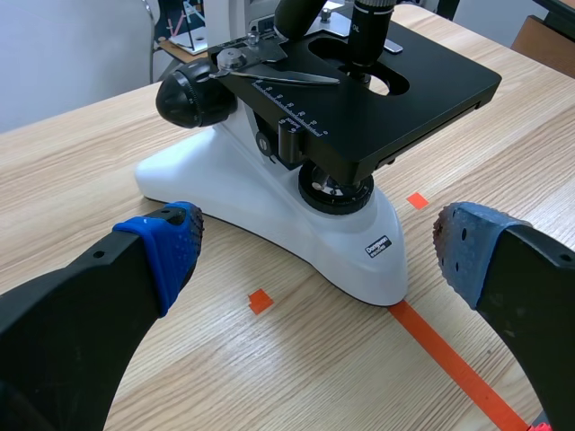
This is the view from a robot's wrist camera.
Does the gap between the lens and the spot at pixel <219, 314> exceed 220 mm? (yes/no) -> yes
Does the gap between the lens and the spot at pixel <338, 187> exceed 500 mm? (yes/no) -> no
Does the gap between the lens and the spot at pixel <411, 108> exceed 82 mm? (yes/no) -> yes
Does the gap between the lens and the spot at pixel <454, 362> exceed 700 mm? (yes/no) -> no
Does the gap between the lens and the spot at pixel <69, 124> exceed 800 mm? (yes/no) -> no
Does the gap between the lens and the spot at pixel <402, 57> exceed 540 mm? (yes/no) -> no
